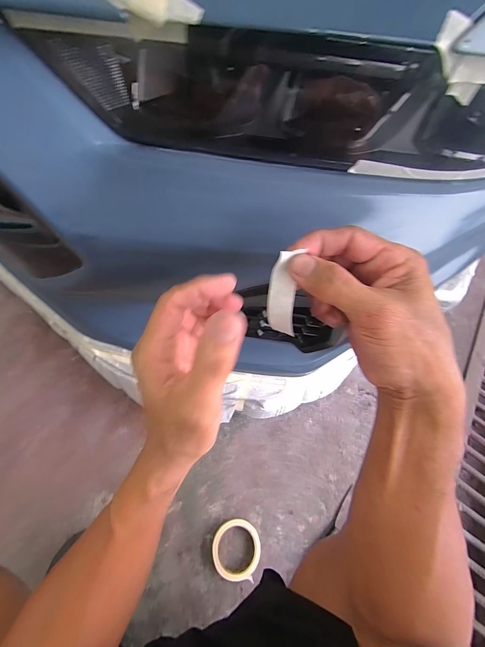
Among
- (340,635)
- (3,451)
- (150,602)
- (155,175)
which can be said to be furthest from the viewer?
(3,451)

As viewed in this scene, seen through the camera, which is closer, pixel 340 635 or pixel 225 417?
pixel 340 635

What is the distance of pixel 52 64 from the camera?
20.4cm

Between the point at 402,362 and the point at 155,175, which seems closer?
the point at 402,362

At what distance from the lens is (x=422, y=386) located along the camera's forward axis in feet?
0.63

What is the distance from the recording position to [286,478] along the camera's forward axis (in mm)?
673

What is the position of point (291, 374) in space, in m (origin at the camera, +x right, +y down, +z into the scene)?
(0.099, 0.104, 0.575)

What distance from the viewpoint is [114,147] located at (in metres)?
0.25

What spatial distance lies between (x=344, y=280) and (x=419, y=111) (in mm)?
194

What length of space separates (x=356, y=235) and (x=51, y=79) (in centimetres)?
25.1

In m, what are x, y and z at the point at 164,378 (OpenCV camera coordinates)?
(-0.052, 0.037, 0.189)

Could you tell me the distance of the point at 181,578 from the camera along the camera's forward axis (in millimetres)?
565

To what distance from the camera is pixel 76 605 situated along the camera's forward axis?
21.2 cm

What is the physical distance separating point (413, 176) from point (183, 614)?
79.5cm

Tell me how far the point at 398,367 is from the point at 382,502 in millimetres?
123

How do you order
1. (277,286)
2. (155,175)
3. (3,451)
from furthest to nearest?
1. (3,451)
2. (155,175)
3. (277,286)

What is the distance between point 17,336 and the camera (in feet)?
2.47

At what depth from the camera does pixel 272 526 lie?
2.060 feet

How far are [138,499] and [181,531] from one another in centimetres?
49.6

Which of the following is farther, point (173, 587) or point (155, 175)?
point (173, 587)

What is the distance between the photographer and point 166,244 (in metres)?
0.29

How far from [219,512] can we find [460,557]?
0.52 meters

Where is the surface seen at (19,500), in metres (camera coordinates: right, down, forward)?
(-0.474, 0.375, 0.599)
